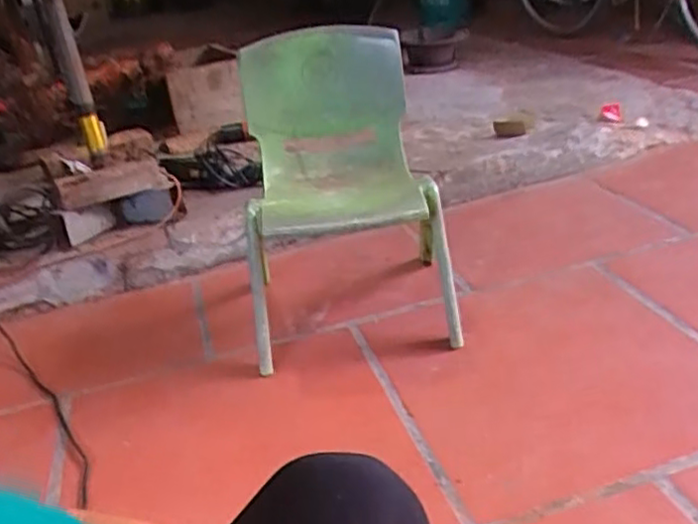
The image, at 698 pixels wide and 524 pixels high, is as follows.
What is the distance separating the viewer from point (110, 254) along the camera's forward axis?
136.7 centimetres

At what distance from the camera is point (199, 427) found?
101.2cm

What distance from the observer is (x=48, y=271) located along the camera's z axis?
4.265 ft

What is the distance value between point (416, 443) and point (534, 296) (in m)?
0.434

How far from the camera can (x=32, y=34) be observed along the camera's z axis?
8.469 feet

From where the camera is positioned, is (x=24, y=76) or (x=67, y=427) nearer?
(x=67, y=427)

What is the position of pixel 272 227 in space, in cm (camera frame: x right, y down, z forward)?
(-11.6, -5.2, 100.5)

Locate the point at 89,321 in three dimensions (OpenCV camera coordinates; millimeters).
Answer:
(-515, 117, 1322)

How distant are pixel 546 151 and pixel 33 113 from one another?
1.460 metres

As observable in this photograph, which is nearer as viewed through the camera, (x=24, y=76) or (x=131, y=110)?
(x=131, y=110)

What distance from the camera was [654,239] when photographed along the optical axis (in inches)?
60.18

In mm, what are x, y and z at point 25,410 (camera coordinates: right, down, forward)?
(-526, 241, 1082)

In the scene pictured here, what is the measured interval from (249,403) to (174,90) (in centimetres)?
114.6

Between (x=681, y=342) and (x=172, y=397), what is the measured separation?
0.840 m

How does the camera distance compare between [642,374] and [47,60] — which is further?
[47,60]

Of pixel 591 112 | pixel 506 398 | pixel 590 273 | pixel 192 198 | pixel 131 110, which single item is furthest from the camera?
pixel 591 112

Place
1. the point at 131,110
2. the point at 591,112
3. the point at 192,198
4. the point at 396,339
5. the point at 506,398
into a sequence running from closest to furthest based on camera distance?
the point at 506,398, the point at 396,339, the point at 192,198, the point at 131,110, the point at 591,112

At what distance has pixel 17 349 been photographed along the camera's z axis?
1.225 m

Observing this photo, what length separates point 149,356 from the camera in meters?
1.234

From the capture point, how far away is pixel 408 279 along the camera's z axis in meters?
1.342

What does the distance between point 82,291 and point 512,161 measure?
110.8 cm

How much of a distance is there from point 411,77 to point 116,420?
6.682 ft

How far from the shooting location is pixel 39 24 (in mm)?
2461
